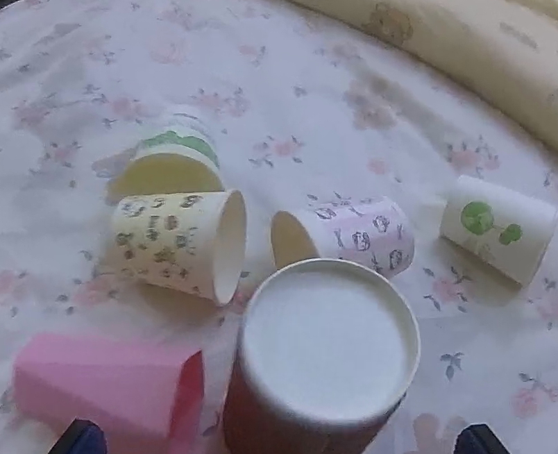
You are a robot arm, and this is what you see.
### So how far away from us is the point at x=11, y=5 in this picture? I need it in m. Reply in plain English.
The point at x=11, y=5 sits 0.482 meters from the camera.

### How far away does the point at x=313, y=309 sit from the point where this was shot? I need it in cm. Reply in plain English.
The point at x=313, y=309 has a depth from the camera of 13.7 centimeters.

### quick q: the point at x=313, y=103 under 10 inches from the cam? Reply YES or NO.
NO.

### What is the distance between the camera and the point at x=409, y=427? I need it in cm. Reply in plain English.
The distance between the lens and the point at x=409, y=427 is 22.6 centimeters.

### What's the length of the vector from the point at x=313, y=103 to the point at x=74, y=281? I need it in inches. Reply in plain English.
In the real scene, the point at x=313, y=103 and the point at x=74, y=281 are separated by 10.7 inches, point to point.

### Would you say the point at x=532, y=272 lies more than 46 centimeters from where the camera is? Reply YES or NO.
NO.

